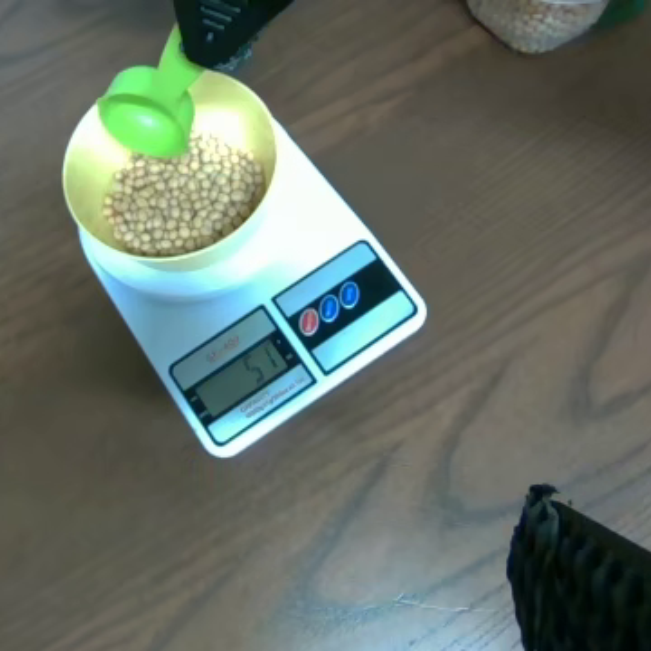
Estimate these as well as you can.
the scoop at pixel (143, 105) left-right relation to gripper: Left
required lateral move for the white scale at pixel (261, 326): Right
Up/down to aim the jaws at the pale yellow bowl at pixel (232, 116) (camera frame): Up
axial distance tip to the white scale at pixel (261, 326): 0.237 m
the pale yellow bowl at pixel (232, 116) lateral offset from jaws: 0.007 m left
